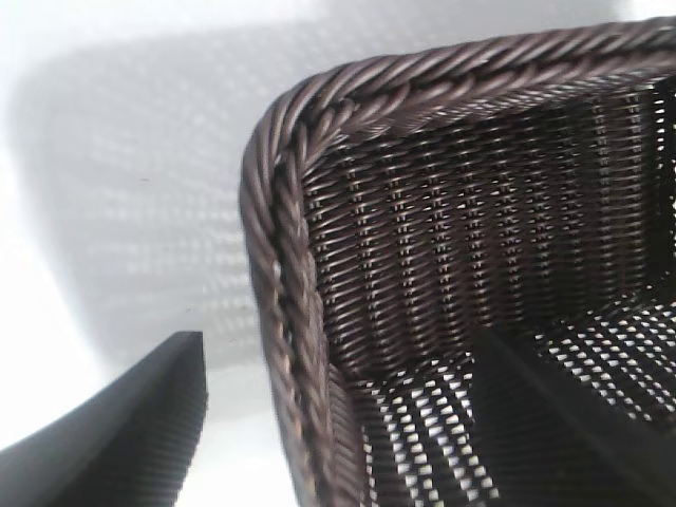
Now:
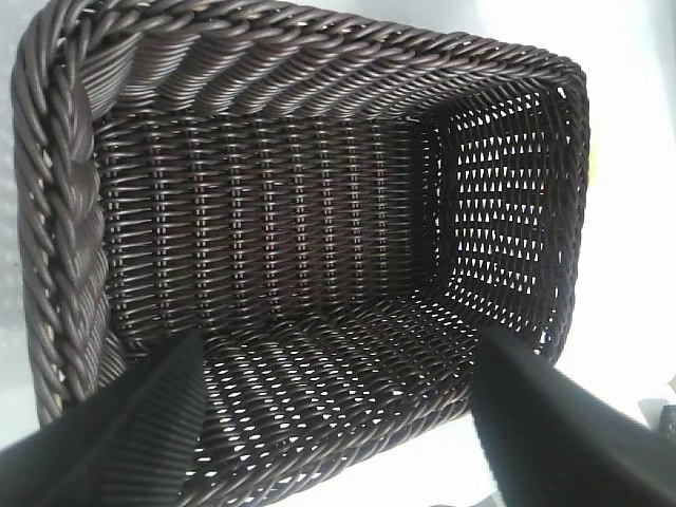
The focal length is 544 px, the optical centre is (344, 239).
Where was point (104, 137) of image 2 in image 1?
[307, 183]
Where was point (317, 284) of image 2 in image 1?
[531, 297]
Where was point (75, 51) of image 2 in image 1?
[295, 161]
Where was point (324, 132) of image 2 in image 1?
[535, 127]
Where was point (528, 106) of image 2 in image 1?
out of view
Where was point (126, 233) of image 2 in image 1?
[336, 272]
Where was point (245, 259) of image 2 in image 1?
[452, 280]
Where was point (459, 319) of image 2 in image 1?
out of view
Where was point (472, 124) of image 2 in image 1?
out of view
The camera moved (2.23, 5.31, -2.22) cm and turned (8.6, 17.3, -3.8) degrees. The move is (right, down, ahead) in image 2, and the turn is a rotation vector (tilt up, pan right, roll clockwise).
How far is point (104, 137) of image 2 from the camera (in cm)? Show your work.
Match in image 1: (307, 183)
Lens distortion: small
With the camera's turn undone = (307, 183) rotated by (-8.6, -17.3, 3.8) degrees = (135, 256)
Disparity in y = 256 - 137 = 119 px
Pixels from centre = 256 - 239 = 17 px
Depth = (focal length × move down - pixels from centre × move ahead) / disparity = (544 × 5.31 - 17 × (-2.22)) / 119 = (2888.64 - (-37.74)) / 119 = 2926.38 / 119 = 24.6 cm
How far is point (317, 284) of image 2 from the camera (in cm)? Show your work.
Match in image 1: (531, 297)
Lens distortion: small
With the camera's turn undone = (531, 297) rotated by (-8.6, -17.3, 3.8) degrees = (356, 383)
Disparity in y = 383 - 284 = 99 px
Pixels from centre = 383 - 239 = 144 px
Depth = (focal length × move down - pixels from centre × move ahead) / disparity = (544 × 5.31 - 144 × (-2.22)) / 99 = (2888.64 - (-319.68)) / 99 = 3208.32 / 99 = 32.4 cm
